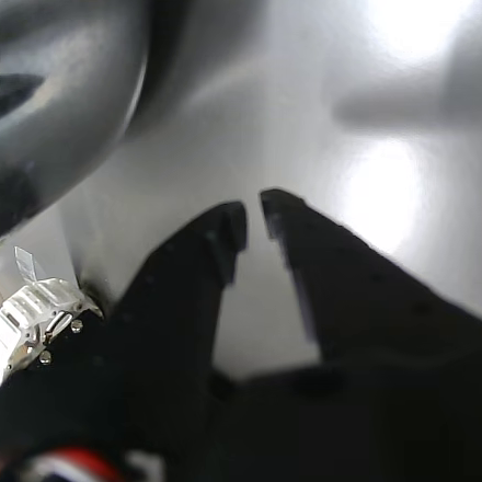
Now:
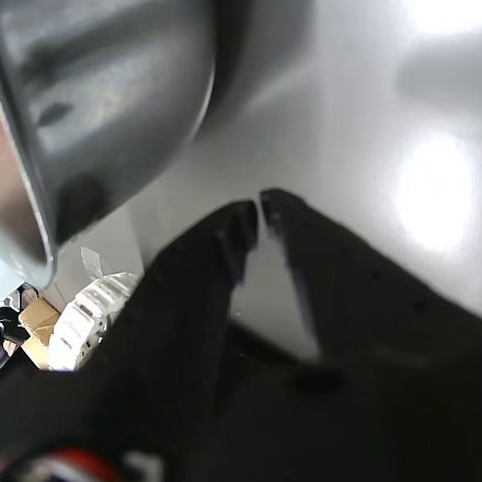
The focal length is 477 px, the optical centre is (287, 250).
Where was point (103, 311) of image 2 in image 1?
[30, 322]
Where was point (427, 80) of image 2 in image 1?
[398, 83]
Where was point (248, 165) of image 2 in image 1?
[181, 172]
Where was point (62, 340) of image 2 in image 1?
out of view
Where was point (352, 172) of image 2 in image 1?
[299, 187]
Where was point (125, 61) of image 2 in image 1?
[36, 50]
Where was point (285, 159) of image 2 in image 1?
[223, 167]
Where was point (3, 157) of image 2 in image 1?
out of view
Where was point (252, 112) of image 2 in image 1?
[188, 112]
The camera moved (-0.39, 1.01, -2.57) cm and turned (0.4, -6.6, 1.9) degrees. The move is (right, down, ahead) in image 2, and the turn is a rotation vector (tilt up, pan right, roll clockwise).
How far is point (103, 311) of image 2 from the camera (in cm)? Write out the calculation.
In image 1: (30, 322)
Lens distortion: too large to triangulate
Estimated depth ≈ 29.4 cm
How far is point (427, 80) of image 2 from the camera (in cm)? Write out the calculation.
In image 1: (398, 83)
Lens distortion: too large to triangulate
Estimated depth ≈ 14.1 cm
